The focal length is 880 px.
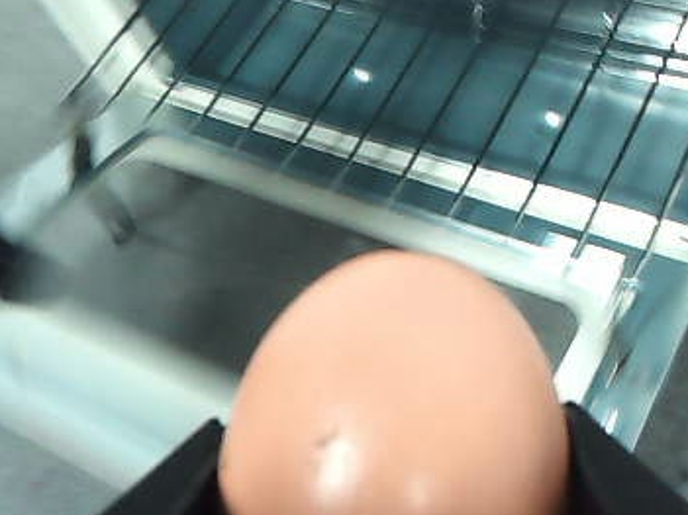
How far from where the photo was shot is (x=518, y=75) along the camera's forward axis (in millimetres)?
420

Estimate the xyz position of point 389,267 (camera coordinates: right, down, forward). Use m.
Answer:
(0.005, 0.001, 0.106)

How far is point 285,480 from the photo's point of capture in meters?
0.092

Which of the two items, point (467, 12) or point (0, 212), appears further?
point (0, 212)

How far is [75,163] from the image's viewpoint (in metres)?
0.487

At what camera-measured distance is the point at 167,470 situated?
104mm

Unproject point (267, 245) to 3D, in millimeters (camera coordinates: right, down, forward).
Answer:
(-37, -6, 426)

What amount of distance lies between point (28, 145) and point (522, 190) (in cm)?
29.9

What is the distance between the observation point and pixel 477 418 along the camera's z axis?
9.2cm

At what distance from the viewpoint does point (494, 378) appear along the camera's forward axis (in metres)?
0.095

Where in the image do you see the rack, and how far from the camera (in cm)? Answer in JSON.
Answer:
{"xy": [393, 73], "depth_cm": 44.4}

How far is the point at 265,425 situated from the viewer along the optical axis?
9.7 centimetres

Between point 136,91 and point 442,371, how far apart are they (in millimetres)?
374

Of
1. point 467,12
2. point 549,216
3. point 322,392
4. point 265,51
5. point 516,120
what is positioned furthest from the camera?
point 265,51

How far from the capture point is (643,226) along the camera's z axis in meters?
0.314

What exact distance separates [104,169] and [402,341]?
0.409 metres

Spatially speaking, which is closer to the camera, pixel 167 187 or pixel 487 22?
pixel 487 22

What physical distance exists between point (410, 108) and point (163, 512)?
13.93 inches
